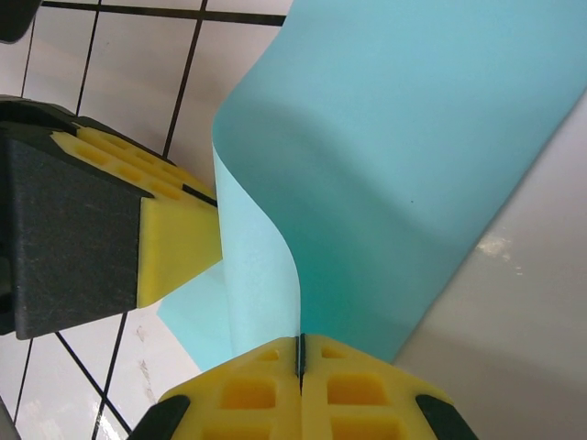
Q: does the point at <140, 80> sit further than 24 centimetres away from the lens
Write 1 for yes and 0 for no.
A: 0
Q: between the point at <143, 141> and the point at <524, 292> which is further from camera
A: That's the point at <143, 141>.
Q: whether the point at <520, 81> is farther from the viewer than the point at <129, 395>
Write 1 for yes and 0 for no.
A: 0
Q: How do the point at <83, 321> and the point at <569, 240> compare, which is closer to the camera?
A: I'd say the point at <569, 240>.
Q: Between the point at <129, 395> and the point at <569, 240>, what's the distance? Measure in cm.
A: Somewhere around 19.5 centimetres.
